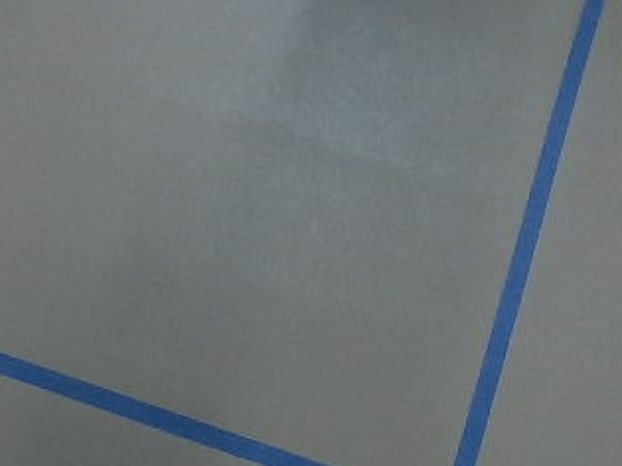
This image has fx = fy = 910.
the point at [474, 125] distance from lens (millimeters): 492
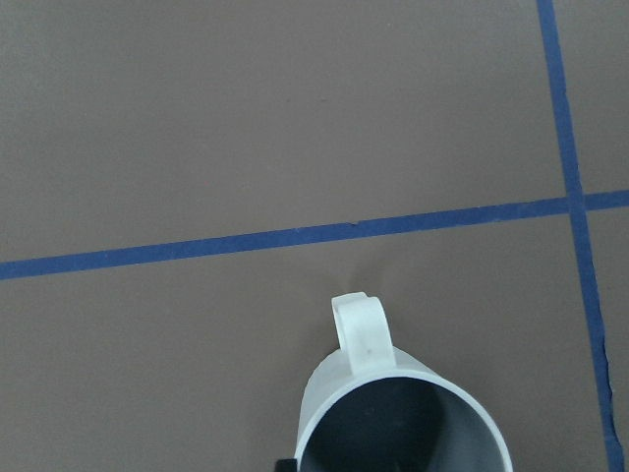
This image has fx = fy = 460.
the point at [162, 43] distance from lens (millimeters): 277
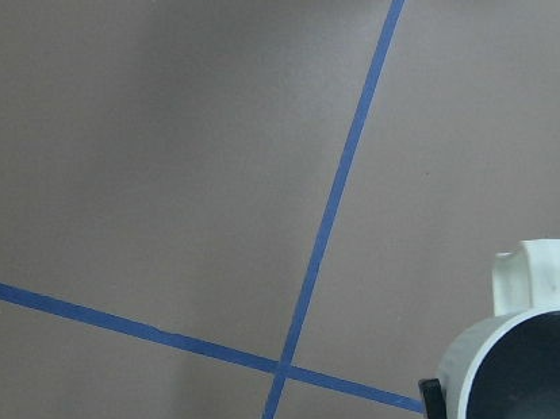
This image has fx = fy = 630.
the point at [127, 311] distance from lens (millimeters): 428
